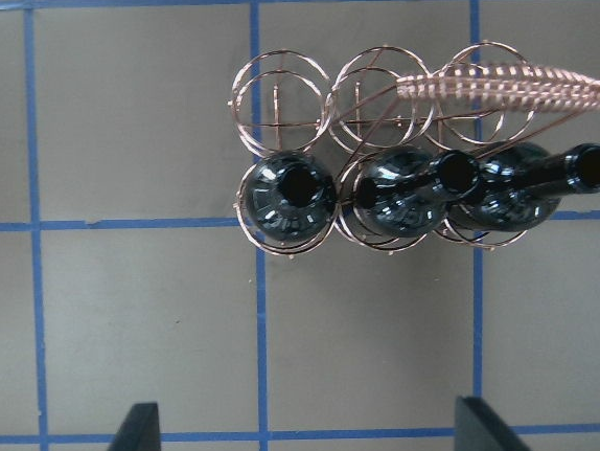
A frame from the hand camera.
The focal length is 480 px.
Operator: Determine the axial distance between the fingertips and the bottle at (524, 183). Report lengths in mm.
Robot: ~179 millimetres
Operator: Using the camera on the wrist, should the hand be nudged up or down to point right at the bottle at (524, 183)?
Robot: up
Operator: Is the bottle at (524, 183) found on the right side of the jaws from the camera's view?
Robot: yes
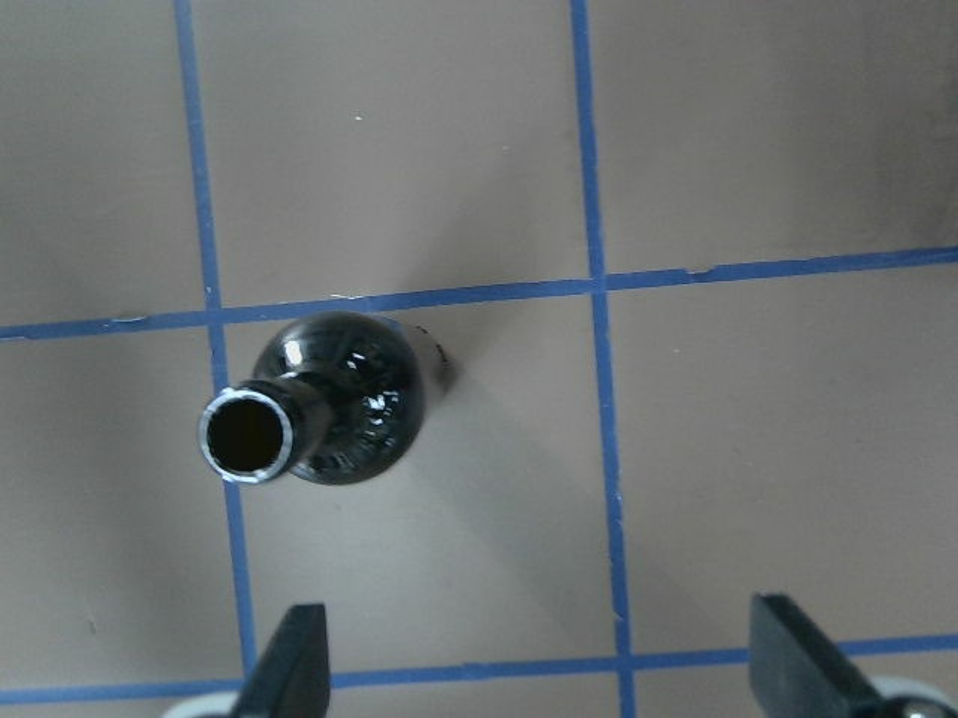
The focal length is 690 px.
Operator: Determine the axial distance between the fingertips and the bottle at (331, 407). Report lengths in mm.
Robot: ~72 millimetres
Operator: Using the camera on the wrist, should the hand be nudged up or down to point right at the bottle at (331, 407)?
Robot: up
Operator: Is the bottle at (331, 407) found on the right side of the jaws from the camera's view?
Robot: no
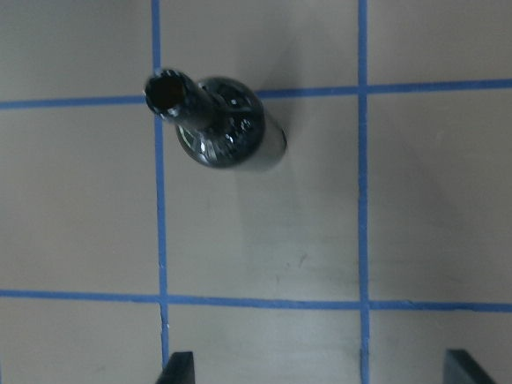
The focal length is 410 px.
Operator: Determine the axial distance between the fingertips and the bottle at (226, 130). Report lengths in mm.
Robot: ~142 millimetres
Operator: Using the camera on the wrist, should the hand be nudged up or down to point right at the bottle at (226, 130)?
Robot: up
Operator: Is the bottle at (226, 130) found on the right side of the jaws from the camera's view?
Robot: no
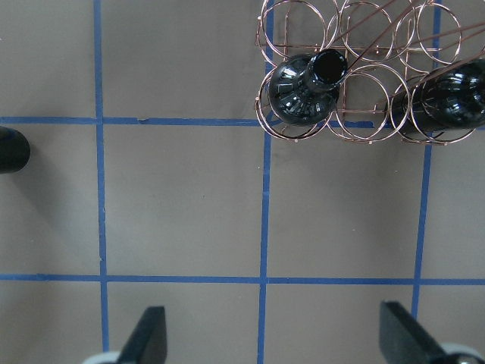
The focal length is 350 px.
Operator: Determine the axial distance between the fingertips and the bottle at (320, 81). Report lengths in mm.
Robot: ~107 millimetres
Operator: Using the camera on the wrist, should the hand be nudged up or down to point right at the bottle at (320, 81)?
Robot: up
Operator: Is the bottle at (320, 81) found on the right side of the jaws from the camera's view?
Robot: yes
